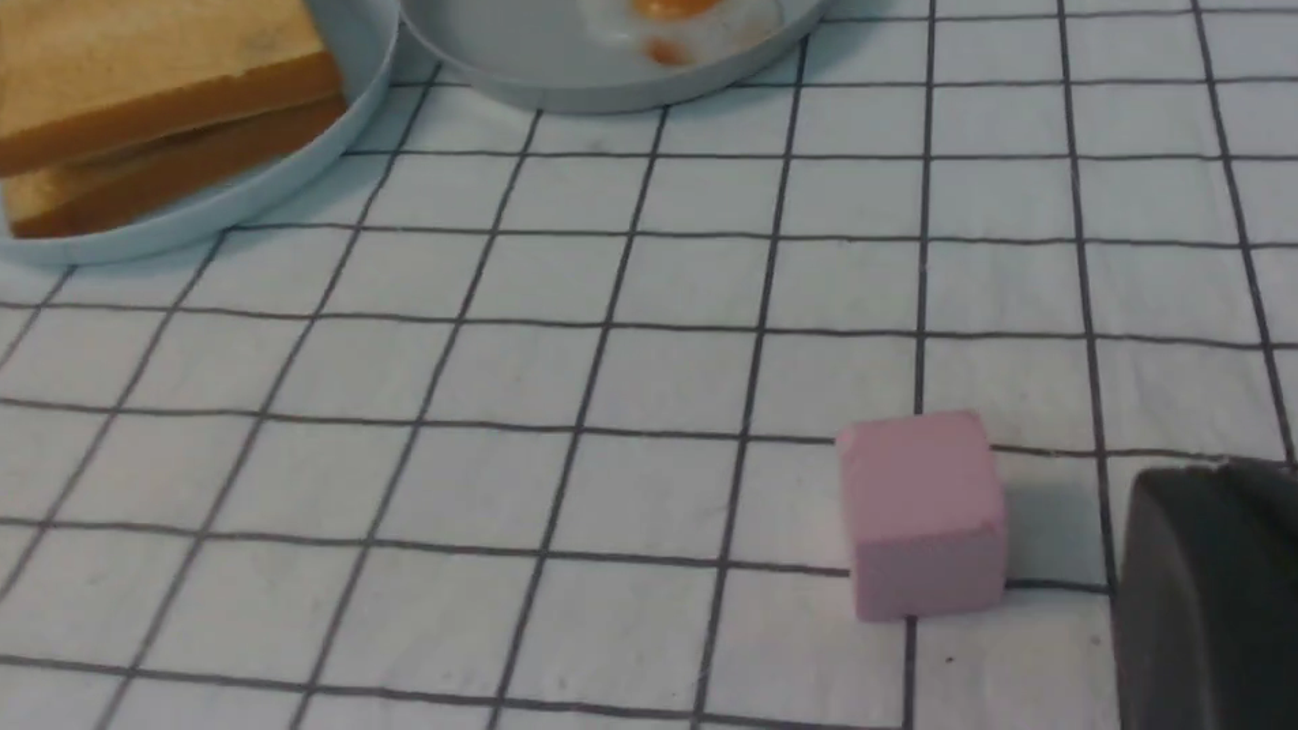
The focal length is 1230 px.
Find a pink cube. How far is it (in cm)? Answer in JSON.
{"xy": [921, 489], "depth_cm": 28.3}
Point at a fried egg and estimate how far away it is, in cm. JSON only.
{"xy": [685, 10], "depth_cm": 48.5}
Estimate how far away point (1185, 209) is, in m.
0.39
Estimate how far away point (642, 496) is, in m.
0.34
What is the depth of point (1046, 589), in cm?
30.2
